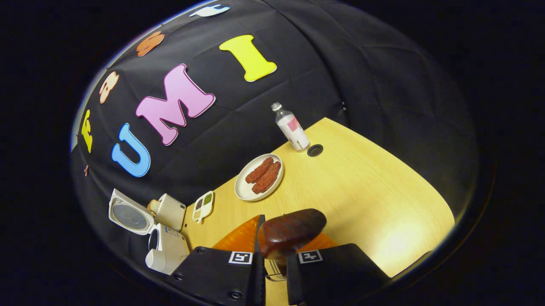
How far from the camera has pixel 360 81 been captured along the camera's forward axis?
18.87 inches

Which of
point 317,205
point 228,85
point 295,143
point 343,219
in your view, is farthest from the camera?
point 228,85

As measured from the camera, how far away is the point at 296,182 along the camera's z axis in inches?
14.25

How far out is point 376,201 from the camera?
19.3 centimetres

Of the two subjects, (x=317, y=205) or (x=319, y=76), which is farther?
(x=319, y=76)

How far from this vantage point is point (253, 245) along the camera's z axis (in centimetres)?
8.1

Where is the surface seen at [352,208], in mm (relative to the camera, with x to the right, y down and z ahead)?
(155, 116, 217)

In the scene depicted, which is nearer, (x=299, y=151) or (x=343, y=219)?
(x=343, y=219)

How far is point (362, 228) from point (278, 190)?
0.839ft

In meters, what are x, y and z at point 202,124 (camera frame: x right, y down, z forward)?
(-0.317, -0.159, 0.544)

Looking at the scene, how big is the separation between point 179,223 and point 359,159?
0.843 metres

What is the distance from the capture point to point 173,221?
0.484 meters

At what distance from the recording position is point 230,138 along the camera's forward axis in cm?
61.0

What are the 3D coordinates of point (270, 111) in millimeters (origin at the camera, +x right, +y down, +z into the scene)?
(-13, -235, 604)

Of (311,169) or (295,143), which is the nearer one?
(311,169)

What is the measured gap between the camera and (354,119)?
2.324ft

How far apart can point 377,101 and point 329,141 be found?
0.433 meters

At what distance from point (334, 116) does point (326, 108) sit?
78mm

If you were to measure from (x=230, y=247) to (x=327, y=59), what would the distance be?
33.15 inches

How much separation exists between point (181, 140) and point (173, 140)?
0.042 m

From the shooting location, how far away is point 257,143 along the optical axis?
657 millimetres

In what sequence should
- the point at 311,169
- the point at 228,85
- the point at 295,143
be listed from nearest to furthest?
the point at 311,169
the point at 295,143
the point at 228,85

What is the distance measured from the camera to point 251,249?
7.5cm
